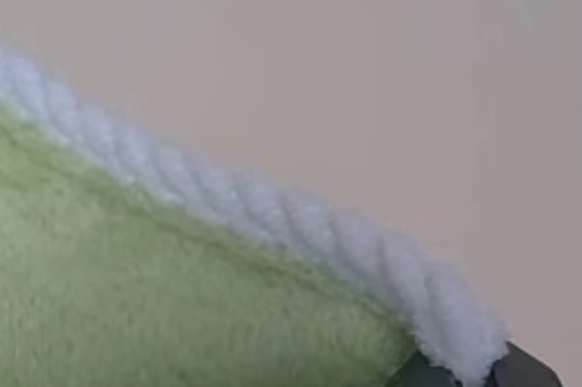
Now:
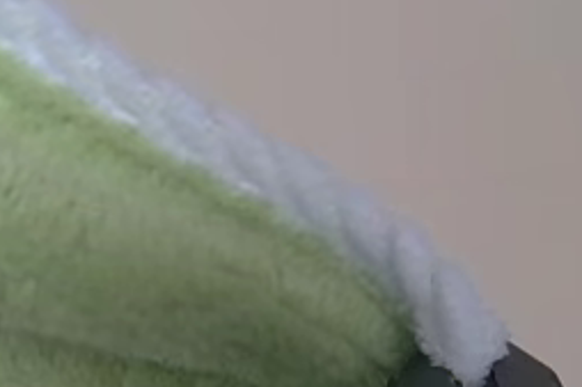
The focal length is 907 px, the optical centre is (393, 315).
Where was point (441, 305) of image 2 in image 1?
moved
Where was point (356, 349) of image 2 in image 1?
moved
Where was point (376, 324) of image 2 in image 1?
moved
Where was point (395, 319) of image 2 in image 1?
moved
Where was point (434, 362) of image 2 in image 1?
on the gripper
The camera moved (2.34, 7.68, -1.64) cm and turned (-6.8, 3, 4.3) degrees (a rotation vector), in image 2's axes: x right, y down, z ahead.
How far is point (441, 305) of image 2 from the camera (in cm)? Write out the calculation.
In image 1: it moved, so can't triangulate
Depth: about 11.8 cm
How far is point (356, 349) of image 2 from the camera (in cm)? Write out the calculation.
In image 1: it moved, so can't triangulate
Depth: about 13.2 cm
